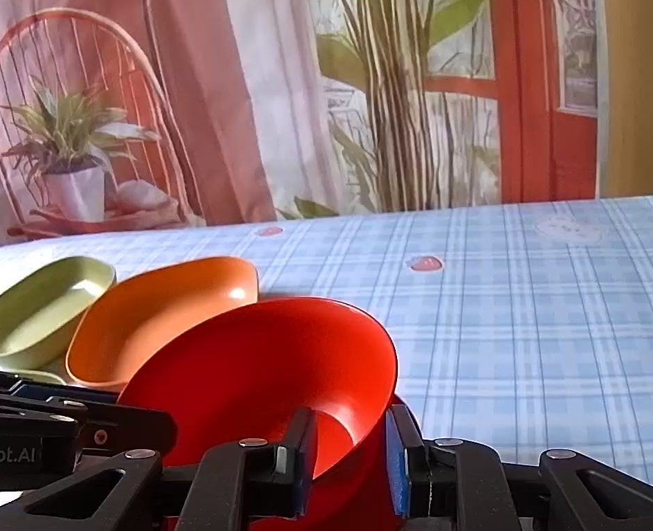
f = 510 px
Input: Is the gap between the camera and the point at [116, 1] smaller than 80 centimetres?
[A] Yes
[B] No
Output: A
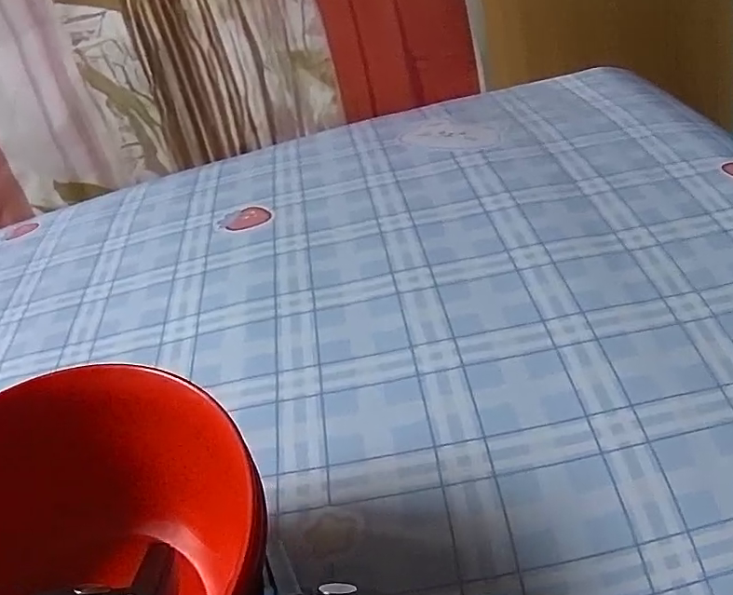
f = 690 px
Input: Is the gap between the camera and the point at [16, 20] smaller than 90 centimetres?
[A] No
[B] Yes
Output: B
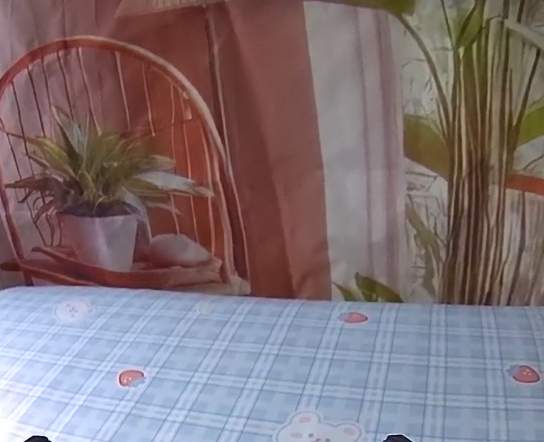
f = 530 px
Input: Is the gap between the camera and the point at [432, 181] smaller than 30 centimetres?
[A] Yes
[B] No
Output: B
